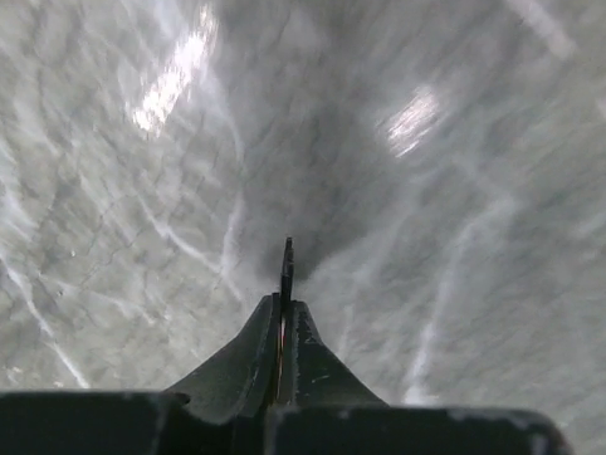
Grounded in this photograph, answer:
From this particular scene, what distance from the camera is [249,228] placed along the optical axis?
0.149m

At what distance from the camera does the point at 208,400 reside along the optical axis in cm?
7.2

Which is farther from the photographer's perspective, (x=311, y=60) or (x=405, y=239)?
(x=405, y=239)

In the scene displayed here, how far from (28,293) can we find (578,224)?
0.585 feet

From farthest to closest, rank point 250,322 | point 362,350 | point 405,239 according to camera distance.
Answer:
point 362,350, point 405,239, point 250,322

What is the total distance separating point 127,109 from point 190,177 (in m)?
0.024

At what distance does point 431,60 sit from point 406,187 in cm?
3.5

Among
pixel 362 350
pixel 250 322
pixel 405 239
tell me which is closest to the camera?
pixel 250 322

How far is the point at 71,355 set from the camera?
0.181 meters

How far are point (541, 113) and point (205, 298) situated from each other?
0.115 meters

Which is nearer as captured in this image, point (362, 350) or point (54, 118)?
point (54, 118)

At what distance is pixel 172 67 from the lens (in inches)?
4.91

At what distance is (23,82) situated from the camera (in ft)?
0.420

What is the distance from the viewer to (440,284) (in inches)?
6.23

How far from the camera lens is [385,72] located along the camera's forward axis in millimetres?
124

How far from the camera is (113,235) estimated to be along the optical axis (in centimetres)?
15.2

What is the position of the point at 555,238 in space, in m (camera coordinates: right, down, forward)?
(0.076, 0.003, 0.147)

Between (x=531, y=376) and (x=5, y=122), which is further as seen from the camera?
(x=531, y=376)

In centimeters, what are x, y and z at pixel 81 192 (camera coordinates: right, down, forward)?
(-6.5, -1.0, 14.5)

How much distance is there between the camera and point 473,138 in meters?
0.132

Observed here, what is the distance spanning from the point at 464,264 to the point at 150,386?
127 millimetres

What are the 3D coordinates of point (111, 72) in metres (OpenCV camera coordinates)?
(-0.048, -0.039, 0.126)

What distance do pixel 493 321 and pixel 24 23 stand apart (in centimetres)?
16.2
